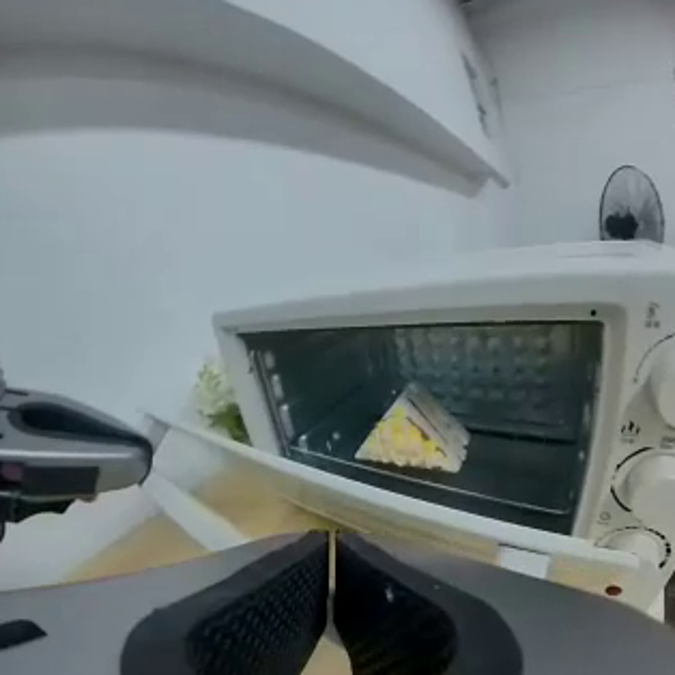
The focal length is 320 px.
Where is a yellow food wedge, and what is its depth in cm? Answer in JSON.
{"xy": [415, 433], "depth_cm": 28.2}
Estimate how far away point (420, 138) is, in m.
1.086
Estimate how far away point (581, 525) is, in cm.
17.6
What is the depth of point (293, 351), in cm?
40.0
